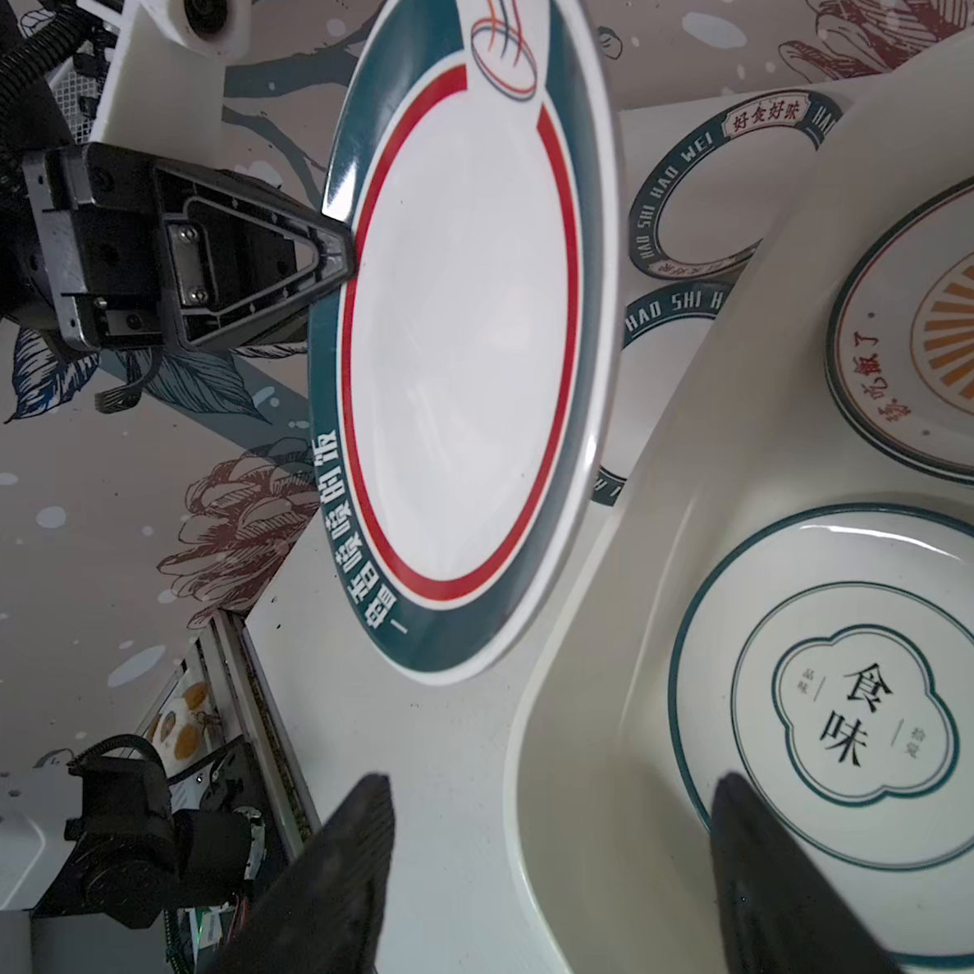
The forward offset of the green-rimmed plate at column 466, row 341 from the gripper's fingertips along the gripper's axis is 0.10 m.
In the plane at right angles to the fingers, the tool must move to align with the green-rimmed plate at column 466, row 341 by 0.03 m left and 0.05 m up.
